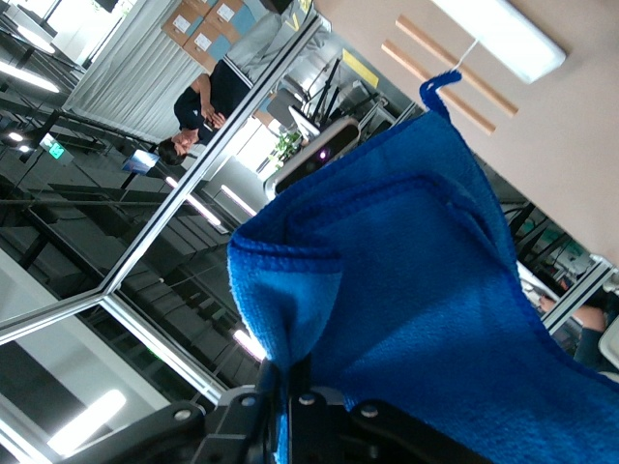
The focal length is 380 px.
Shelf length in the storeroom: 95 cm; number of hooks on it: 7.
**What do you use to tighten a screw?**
A screwdriver

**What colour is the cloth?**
Bright blue

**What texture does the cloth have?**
It has a soft, fuzzy texture, like a towel.

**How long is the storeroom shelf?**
95 cm

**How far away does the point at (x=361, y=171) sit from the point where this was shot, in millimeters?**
168 mm

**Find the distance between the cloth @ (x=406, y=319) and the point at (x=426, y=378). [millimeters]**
24 mm

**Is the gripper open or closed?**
The gripper is closed, pinching the cloth.

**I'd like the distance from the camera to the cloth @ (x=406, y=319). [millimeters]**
153 mm

